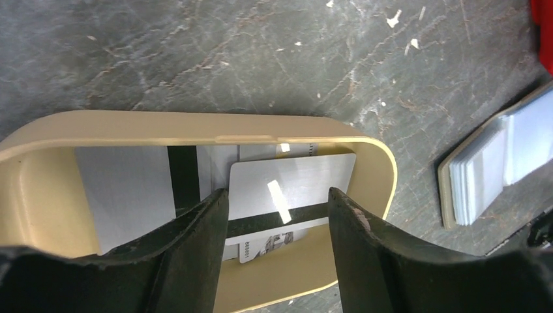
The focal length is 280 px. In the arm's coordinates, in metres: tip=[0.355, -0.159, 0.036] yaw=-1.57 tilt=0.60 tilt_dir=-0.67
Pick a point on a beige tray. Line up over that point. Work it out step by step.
Beige tray: pixel (47, 223)
Going straight down, the gripper lands at: (269, 182)
Error right in the image ~ -0.103 m
Error up in the image ~ 0.003 m
Image right, in the arm's axes = (cos(yaw), sin(yaw)) = (cos(-1.57), sin(-1.57)) = (0.001, -1.000)
Image up, in the arm's axes = (-sin(yaw), cos(yaw)) = (1.000, 0.001)
Move = error right * image right + error up * image up = -0.103 * (0.001, -1.000) + 0.003 * (1.000, 0.001) = (0.003, 0.103) m
Target = tip + move = (0.355, -0.159) + (0.003, 0.103) = (0.358, -0.056) m
Distance to move = sqrt(0.003**2 + 0.103**2) = 0.103 m
Lined up before moving (within 0.02 m)? 0.103 >= 0.02, so no
